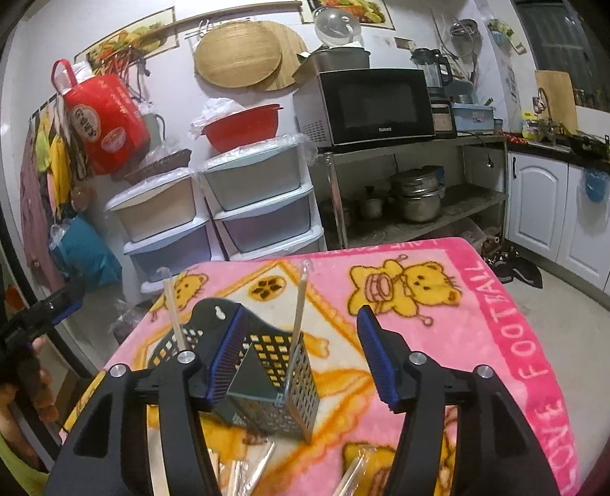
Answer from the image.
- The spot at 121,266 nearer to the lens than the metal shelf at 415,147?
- No.
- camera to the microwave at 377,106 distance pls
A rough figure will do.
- Approximately 68 centimetres.
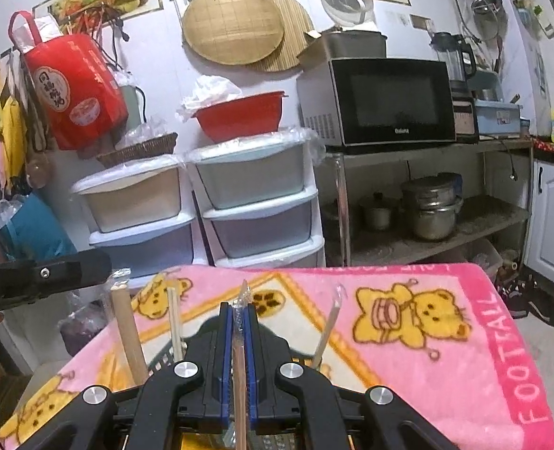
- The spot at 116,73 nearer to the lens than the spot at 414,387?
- No.
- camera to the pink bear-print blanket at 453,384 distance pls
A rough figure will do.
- Approximately 29 centimetres.
